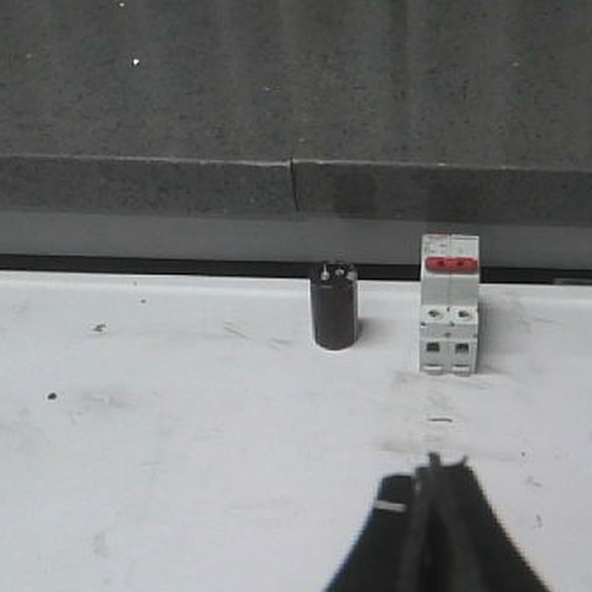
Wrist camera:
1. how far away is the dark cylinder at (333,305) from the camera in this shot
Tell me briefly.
Looks like 54.0 centimeters.
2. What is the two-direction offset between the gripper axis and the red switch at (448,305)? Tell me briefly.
Go 1.4 centimeters to the right and 11.6 centimeters down.
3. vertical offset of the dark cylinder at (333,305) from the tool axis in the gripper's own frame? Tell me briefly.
The gripper should go 12.2 centimeters down.
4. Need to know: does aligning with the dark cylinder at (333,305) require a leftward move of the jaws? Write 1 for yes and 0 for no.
1
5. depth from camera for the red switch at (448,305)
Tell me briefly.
It's about 52.4 centimeters away.
